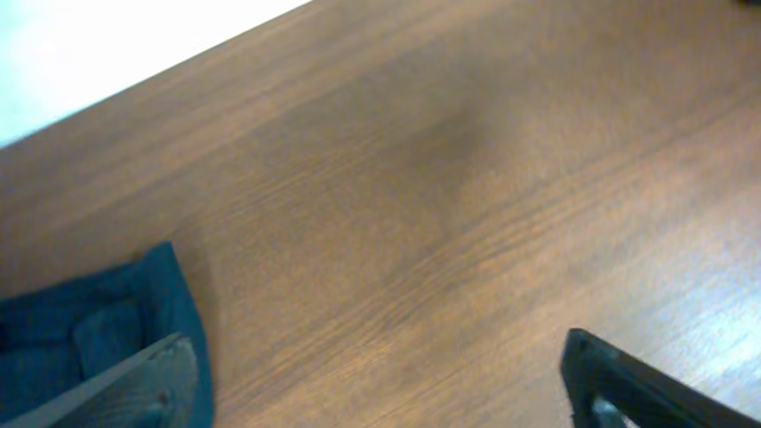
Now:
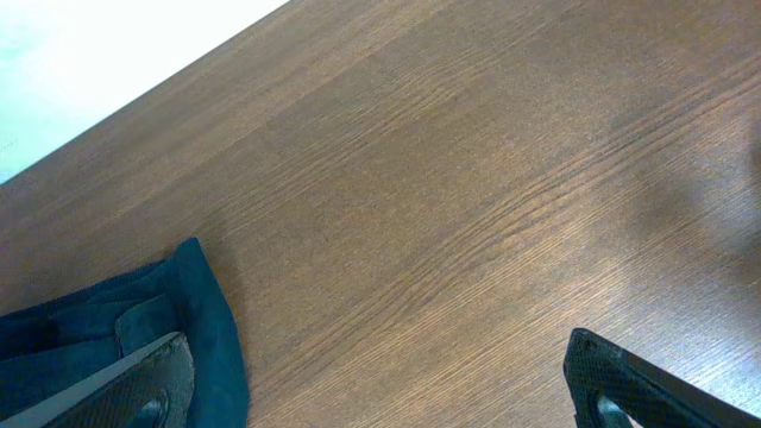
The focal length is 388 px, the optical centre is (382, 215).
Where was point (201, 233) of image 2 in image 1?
[175, 238]
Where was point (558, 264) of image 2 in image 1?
[530, 289]
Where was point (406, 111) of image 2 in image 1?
[392, 132]
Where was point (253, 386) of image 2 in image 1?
[220, 401]
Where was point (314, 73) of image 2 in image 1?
[304, 87]
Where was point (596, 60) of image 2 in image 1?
[571, 100]
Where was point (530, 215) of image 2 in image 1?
[506, 241]
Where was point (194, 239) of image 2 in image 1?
[168, 243]
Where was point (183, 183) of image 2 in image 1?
[159, 185]
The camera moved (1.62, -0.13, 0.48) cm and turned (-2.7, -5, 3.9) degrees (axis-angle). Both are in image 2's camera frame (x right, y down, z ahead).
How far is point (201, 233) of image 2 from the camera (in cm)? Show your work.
Same point in image 1: (175, 238)
Lens distortion: small
Corrected for the turn = (175, 238) rotated by (2.7, 5, -3.9) degrees = (218, 231)
Shift in x = 218 - 201 = 17 px
Pixels from centre = 218 - 382 = -164 px
Depth = (focal length * move right - pixels from centre * move ahead) / shift = (388 * 1.62 - (-164) * 0.48) / 17 = (628.56 - (-78.72)) / 17 = 707.28 / 17 = 41.6 cm
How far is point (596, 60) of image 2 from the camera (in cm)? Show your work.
Same point in image 1: (571, 100)
Lens distortion: small
Corrected for the turn = (571, 100) rotated by (2.7, 5, -3.9) degrees = (609, 59)
Shift in x = 609 - 596 = 13 px
Pixels from centre = 609 - 382 = 227 px
Depth = (focal length * move right - pixels from centre * move ahead) / shift = (388 * 1.62 - 227 * 0.48) / 13 = (628.56 - 108.96) / 13 = 519.6 / 13 = 40.0 cm
